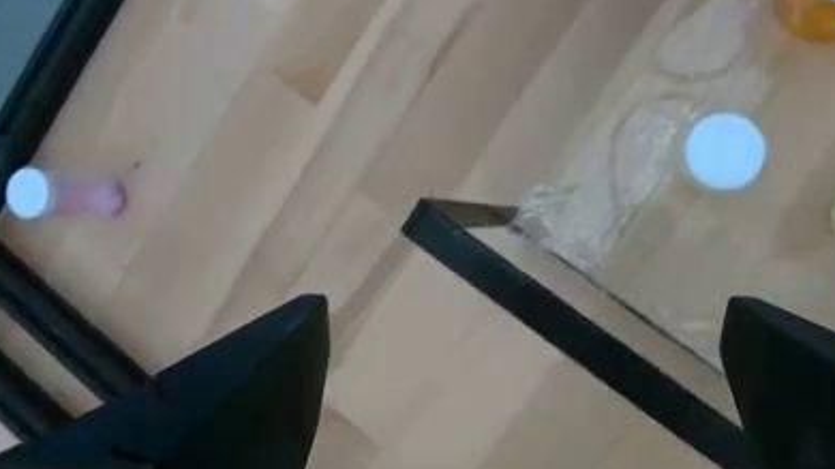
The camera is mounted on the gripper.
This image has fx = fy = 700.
1. If the wrist camera were remounted upside down, on which side of the pink bottle at (48,193) would the gripper show up in its photos, right or left?
left
2. Which half of the photo should I crop off to remove the pink bottle at (48,193), left or right?
left
